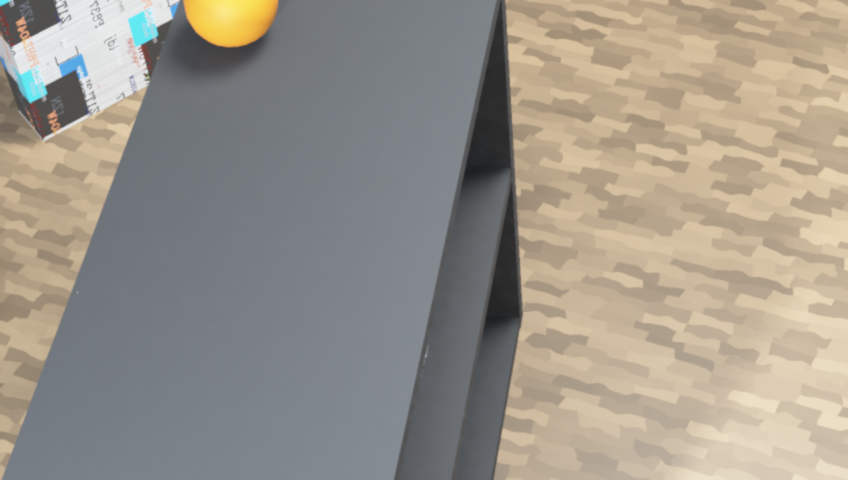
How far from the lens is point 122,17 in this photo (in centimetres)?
176.3

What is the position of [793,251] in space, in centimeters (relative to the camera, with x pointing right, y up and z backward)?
(33.3, -1.0, -164.3)

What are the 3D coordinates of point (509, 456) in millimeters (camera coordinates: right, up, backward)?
(72, -182, -1527)

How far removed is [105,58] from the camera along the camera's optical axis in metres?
1.78

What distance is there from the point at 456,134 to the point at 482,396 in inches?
15.71

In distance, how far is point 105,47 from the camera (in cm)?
177.4

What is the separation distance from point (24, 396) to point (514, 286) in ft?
1.45

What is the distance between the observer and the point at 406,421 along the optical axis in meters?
1.06

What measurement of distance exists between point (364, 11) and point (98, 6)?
0.52 metres

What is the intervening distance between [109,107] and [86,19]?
11.8cm

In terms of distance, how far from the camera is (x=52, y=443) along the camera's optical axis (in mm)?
1073

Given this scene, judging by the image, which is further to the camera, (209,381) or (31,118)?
(31,118)

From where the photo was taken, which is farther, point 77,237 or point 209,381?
point 77,237

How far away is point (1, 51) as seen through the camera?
1749 millimetres

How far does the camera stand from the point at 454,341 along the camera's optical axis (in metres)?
1.34

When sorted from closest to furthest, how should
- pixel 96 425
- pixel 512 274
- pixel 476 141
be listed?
pixel 96 425
pixel 476 141
pixel 512 274

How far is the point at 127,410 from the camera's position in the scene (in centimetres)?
108.4

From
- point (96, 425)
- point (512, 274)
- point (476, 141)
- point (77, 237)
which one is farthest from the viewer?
point (77, 237)

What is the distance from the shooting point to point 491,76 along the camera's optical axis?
1371mm

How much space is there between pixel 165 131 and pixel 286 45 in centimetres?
11.0

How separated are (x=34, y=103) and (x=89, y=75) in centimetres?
6.1

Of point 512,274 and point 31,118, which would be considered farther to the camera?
point 31,118

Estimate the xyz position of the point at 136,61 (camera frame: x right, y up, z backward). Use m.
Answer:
(-0.286, 0.177, -1.810)
